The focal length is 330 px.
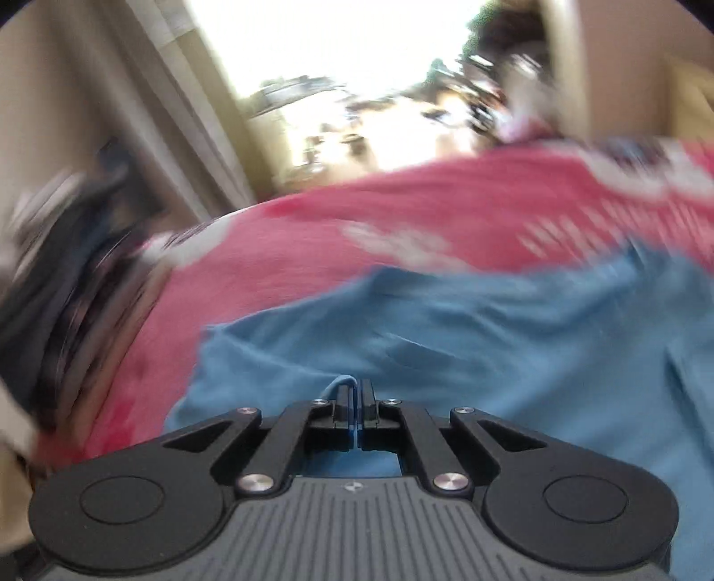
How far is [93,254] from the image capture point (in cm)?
25.3

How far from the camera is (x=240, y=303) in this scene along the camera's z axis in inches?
10.83

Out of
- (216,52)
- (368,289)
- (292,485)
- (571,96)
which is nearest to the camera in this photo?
(292,485)

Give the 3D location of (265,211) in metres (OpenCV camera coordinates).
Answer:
(-0.106, -0.113, 0.378)

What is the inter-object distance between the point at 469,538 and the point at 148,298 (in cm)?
39.4

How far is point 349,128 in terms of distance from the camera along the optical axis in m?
2.008

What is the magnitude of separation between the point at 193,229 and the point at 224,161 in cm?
101.2

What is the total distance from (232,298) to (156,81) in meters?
1.221

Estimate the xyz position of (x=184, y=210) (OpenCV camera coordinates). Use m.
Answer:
(-0.654, -0.366, 1.123)

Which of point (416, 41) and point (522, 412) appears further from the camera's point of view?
point (416, 41)

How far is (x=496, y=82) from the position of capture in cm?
127.5

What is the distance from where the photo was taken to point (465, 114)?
1.533 metres

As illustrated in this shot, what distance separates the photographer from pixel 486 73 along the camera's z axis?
1280mm

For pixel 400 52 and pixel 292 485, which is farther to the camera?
pixel 400 52

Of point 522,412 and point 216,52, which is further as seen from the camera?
point 216,52

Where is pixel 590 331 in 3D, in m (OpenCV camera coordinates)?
(0.134, 0.014, 0.156)

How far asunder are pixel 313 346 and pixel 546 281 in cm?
15.8

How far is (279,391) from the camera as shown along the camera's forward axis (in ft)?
0.662

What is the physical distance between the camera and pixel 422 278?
0.225 metres

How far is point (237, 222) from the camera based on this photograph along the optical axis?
1.257 feet

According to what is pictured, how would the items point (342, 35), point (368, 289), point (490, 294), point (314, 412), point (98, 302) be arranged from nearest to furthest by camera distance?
1. point (314, 412)
2. point (490, 294)
3. point (368, 289)
4. point (98, 302)
5. point (342, 35)

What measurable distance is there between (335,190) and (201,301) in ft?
0.605

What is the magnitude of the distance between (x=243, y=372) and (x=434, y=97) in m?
1.875
